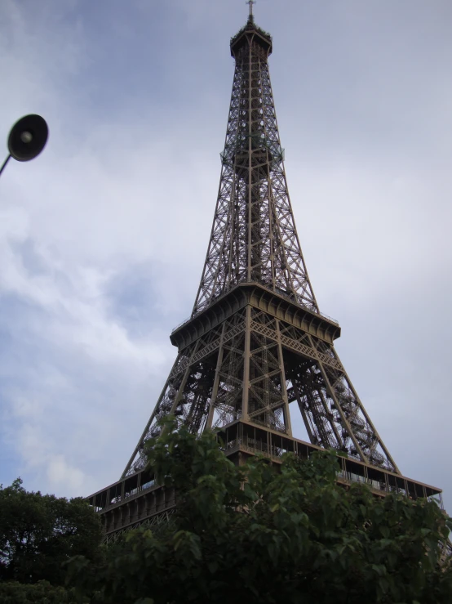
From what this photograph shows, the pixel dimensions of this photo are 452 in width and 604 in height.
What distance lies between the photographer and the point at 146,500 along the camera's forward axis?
43.9 meters

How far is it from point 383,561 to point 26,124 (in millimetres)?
11561

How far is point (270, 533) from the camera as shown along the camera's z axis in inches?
478

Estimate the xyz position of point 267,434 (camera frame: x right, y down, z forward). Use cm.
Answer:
(261, 836, 4025)

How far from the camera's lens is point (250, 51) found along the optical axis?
258 ft

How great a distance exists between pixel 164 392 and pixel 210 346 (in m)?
6.55

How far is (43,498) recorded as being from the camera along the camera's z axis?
38.6 m

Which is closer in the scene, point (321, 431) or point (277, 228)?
point (321, 431)

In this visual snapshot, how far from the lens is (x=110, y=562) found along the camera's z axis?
1301cm

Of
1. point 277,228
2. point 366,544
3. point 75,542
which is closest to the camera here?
point 366,544

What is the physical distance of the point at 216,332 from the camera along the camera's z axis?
176 feet

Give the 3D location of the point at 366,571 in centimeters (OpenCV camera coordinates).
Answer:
(270, 517, 1221)

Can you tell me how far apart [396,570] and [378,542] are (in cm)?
67

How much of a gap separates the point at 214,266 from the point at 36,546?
1270 inches

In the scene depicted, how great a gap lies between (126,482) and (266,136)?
4061cm

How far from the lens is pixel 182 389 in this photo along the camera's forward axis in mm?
52125

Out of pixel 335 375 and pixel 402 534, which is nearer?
pixel 402 534

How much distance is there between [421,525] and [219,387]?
35.6 metres

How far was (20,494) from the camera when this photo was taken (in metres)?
37.7

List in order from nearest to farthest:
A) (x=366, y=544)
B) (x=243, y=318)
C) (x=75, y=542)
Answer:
(x=366, y=544) < (x=75, y=542) < (x=243, y=318)

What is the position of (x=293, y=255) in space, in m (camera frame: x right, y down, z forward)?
(6.50, -4.49, 61.50)

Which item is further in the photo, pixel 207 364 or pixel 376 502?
pixel 207 364

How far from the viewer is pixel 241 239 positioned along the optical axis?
204 ft
